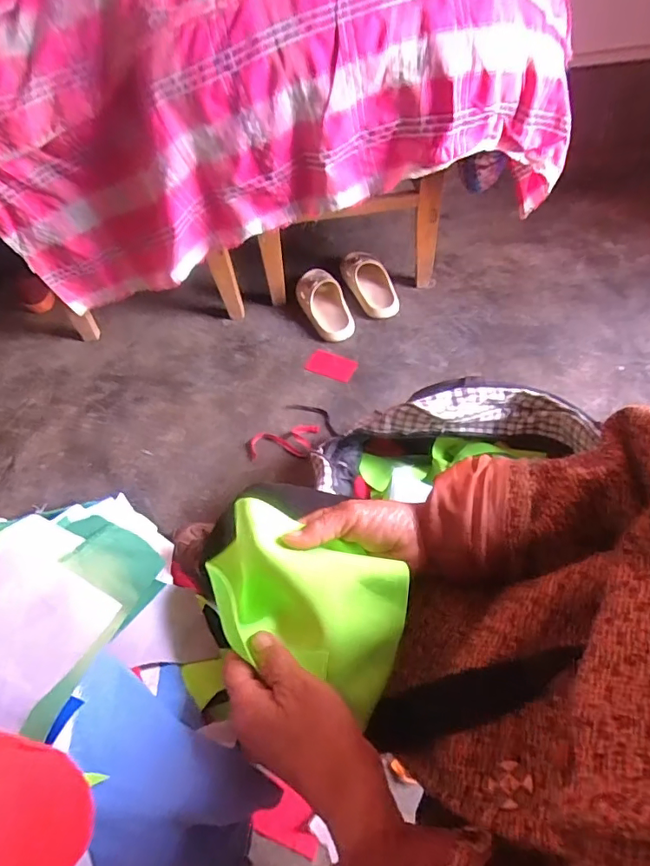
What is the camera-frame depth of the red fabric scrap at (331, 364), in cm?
110.8
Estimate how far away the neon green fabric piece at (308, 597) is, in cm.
36.6
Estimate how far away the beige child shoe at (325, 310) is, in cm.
117.3
